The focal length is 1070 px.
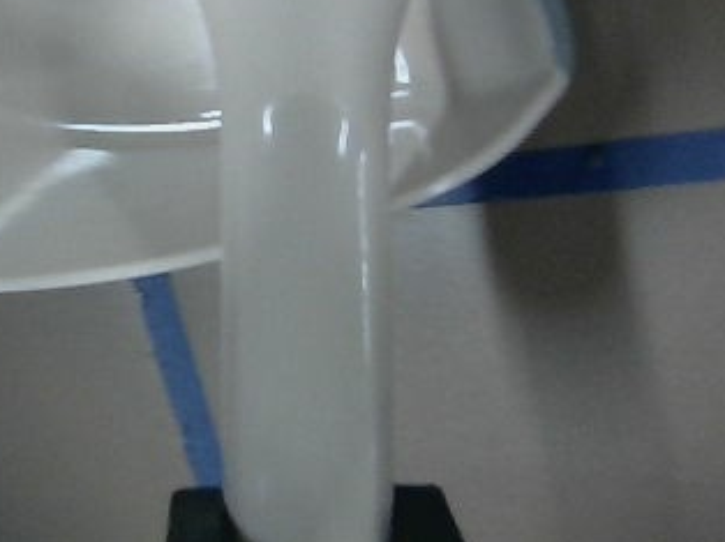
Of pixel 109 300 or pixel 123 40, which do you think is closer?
pixel 123 40

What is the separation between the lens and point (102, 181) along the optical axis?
21.0 centimetres

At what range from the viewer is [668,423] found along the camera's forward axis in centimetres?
22.6

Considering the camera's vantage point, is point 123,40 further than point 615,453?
No

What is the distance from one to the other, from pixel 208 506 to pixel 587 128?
0.098m

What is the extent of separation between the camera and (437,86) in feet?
0.653

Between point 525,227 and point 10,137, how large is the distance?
0.346 ft

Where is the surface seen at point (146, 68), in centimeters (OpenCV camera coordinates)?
(-4.2, -4.0, 20.5)

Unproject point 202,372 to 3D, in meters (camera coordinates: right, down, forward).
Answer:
(-0.037, 0.023, 0.247)

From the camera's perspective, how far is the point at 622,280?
21.2 centimetres

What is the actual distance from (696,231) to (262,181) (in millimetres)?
100

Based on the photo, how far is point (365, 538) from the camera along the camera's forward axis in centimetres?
14.5

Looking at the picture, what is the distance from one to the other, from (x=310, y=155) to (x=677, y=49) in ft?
0.274

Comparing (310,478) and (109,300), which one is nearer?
(310,478)

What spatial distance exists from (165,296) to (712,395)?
4.50 inches

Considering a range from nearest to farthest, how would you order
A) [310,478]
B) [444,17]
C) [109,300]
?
[310,478] → [444,17] → [109,300]

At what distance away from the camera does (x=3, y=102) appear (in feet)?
0.699

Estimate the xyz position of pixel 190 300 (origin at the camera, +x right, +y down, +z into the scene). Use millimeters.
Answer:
(-38, 7, 238)

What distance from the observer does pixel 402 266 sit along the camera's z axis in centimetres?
22.1

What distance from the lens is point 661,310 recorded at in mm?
214

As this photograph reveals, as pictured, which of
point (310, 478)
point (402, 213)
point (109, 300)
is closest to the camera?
point (310, 478)

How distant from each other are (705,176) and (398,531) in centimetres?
9.2

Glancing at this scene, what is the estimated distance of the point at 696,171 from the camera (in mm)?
199
